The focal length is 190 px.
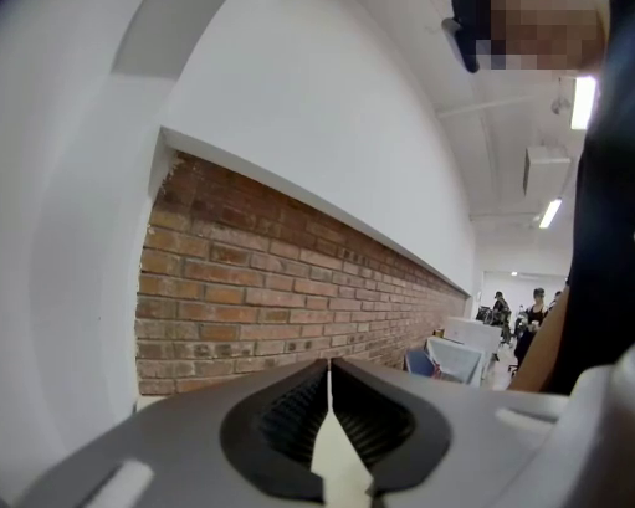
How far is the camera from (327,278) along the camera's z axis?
777 millimetres

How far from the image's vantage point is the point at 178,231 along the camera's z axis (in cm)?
43.7

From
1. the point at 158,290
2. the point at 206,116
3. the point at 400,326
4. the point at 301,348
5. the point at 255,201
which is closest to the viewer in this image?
the point at 206,116

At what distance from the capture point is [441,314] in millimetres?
2101

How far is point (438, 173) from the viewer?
4.648 ft

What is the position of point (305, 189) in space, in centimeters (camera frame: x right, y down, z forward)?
(-3.5, -18.3, 52.0)

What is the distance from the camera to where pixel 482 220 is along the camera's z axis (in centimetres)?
290.5

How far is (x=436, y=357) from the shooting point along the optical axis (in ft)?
5.15

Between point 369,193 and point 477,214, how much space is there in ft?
11.87

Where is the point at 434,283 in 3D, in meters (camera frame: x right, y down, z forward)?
(1.240, 0.298, 1.771)

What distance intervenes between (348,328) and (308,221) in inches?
21.45

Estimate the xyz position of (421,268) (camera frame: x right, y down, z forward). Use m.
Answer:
(0.912, 0.118, 1.504)

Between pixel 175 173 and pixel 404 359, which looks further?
pixel 404 359

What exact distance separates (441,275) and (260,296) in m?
1.65

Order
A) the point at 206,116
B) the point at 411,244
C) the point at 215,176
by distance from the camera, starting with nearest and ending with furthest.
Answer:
the point at 206,116 < the point at 215,176 < the point at 411,244

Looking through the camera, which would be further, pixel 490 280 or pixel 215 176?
pixel 490 280

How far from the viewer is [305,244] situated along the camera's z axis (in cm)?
70.4

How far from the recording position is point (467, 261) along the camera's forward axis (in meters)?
2.68

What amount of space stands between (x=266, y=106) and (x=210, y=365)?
753mm

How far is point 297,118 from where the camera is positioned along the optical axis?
1.612ft

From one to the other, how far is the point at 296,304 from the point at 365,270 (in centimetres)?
44.5

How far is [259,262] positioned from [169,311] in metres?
0.30
